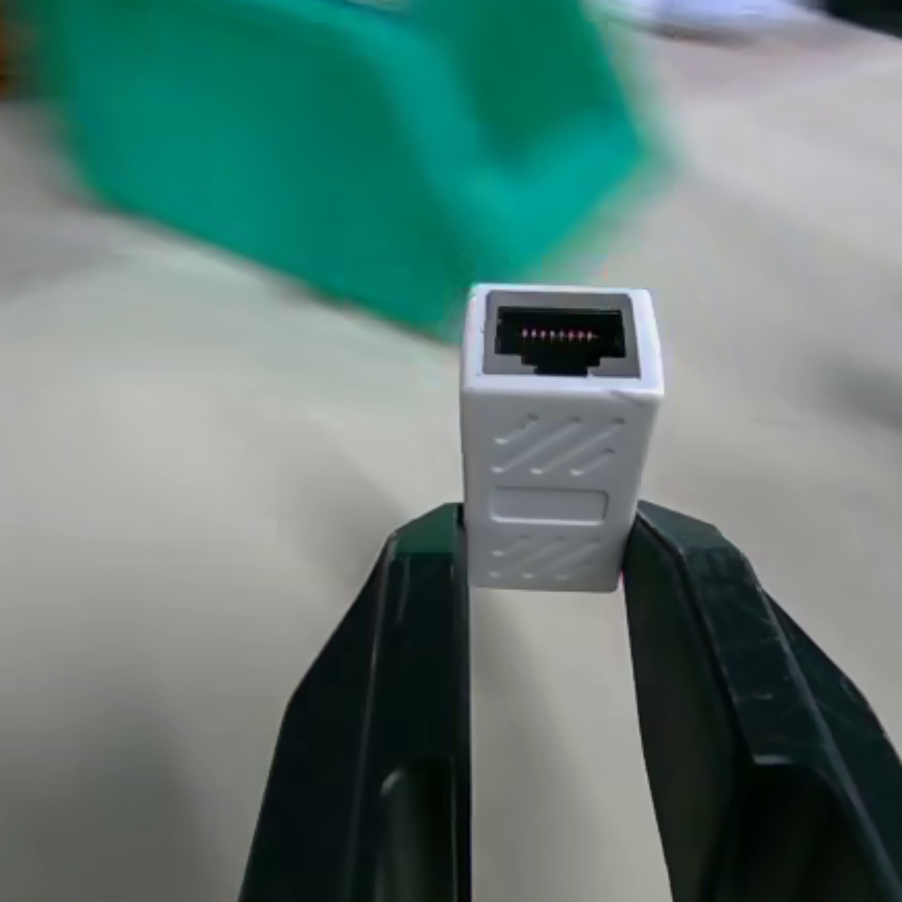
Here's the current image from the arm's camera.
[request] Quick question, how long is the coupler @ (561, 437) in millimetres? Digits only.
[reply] 37
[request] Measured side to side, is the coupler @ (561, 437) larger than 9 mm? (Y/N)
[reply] Y.
